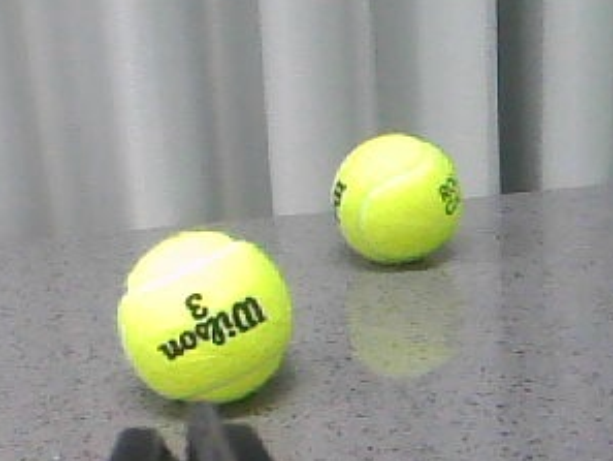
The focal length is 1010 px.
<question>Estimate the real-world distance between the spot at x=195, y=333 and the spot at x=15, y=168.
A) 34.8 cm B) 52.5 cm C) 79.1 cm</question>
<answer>A) 34.8 cm</answer>
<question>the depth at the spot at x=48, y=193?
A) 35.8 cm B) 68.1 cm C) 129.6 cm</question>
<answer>B) 68.1 cm</answer>
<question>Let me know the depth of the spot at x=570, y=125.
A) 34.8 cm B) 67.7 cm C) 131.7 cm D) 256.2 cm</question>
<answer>B) 67.7 cm</answer>
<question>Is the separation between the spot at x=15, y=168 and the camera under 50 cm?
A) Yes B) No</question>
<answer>B) No</answer>
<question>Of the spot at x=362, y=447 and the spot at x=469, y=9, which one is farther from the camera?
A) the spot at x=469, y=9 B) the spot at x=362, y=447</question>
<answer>A) the spot at x=469, y=9</answer>
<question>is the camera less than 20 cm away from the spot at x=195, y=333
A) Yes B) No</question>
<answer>B) No</answer>
